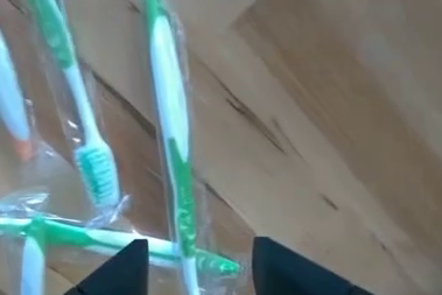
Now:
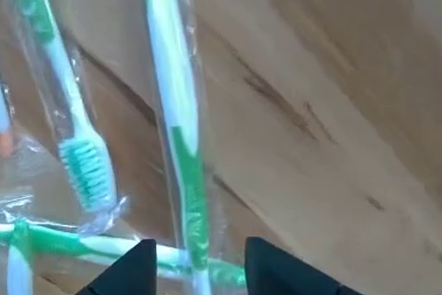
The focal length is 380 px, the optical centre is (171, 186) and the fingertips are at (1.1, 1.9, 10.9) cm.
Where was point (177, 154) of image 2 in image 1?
[172, 161]
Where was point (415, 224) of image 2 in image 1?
[363, 221]
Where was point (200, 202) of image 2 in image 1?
[189, 200]
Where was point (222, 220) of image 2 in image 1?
[207, 216]
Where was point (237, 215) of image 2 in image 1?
[218, 211]
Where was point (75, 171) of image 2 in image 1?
[87, 173]
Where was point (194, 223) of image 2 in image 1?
[183, 218]
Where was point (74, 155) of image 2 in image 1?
[86, 159]
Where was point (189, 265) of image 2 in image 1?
[179, 254]
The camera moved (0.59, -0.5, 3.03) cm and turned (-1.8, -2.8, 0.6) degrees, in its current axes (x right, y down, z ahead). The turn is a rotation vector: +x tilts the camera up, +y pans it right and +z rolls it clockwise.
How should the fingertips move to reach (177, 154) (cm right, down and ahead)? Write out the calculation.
Match in image 1: (172, 161)
Lens distortion: small
Corrected for the turn = (172, 161) rotated by (1.8, 2.8, -0.6) degrees = (190, 149)
Shift in x = 190 - 177 = 13 px
Pixels from centre = 190 - 171 = 19 px
Depth = (focal length * move right - pixels from centre * move ahead) / shift = (380 * 0.59 - 19 * 3.03) / 13 = (224.2 - 57.57) / 13 = 166.63 / 13 = 12.8 cm
Right of the camera = (x - centre x) * depth / focal length = (177 - 171) * 12.8 / 380 = 0.2 cm
Down from the camera = (y - centre y) * depth / focal length = (154 - 186) * 12.8 / 380 = -1.1 cm
From the fingertips = (right, down, depth) - fingertips = (0.2, -1.1, 12.8) - (1.1, 1.9, 10.9) = (-0.9, -3.0, 1.9) cm
Between the fingers? no
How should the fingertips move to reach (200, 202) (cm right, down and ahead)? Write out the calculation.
Match in image 1: (189, 200)
Lens distortion: small
Corrected for the turn = (189, 200) rotated by (1.8, 2.8, -0.6) degrees = (208, 188)
Shift in y = 188 - 202 = -14 px
Pixels from centre = 188 - 186 = 2 px
Depth = (focal length * move down - pixels from centre * move ahead) / shift = (380 * (-0.5) - 2 * 3.03) / (-14) = (-190 - 6.06) / (-14) = -196.06 / (-14) = 14.0 cm
Right of the camera = (x - centre x) * depth / focal length = (200 - 171) * 14.0 / 380 = 1.1 cm
Down from the camera = (y - centre y) * depth / focal length = (202 - 186) * 14.0 / 380 = 0.6 cm
From the fingertips = (right, down, depth) - fingertips = (1.1, 0.6, 14.0) - (1.1, 1.9, 10.9) = (0.0, -1.3, 3.1) cm
Between the fingers? no
